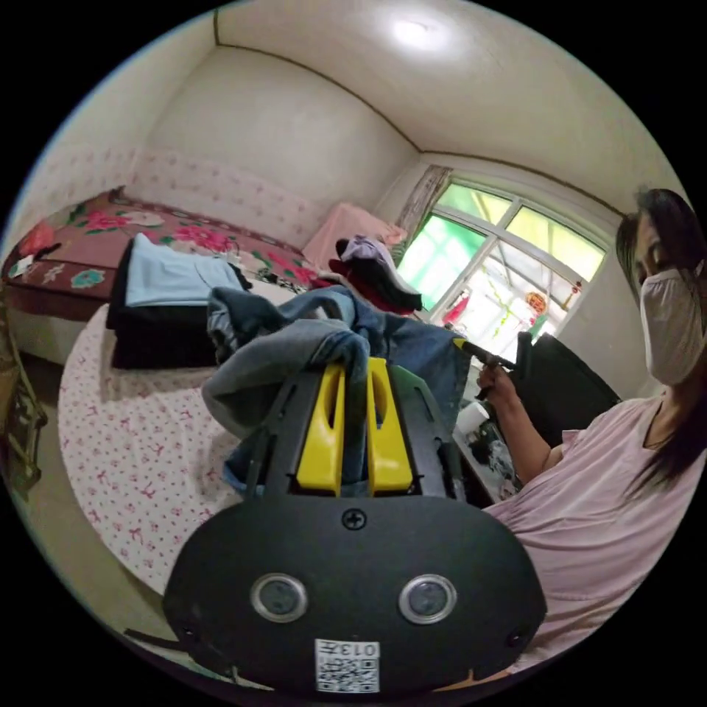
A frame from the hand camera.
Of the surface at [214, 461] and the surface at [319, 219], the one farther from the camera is the surface at [319, 219].
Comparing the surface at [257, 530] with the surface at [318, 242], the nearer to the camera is the surface at [257, 530].
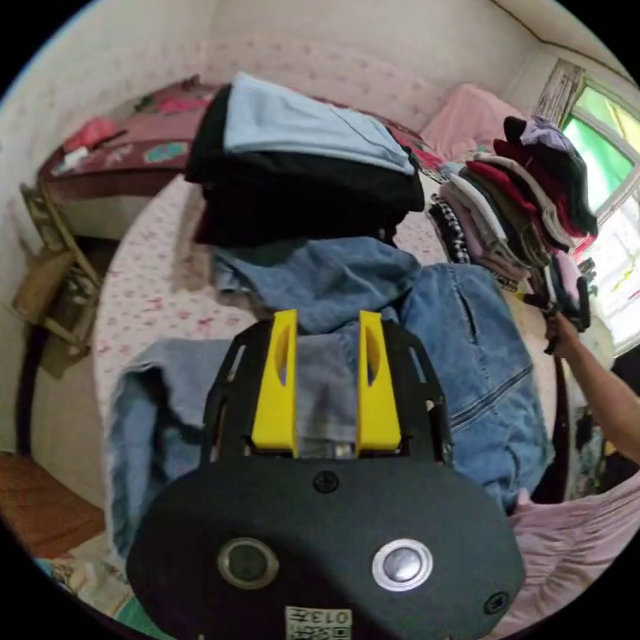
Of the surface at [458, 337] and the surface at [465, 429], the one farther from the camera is the surface at [458, 337].
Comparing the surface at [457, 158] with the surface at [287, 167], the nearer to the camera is the surface at [287, 167].
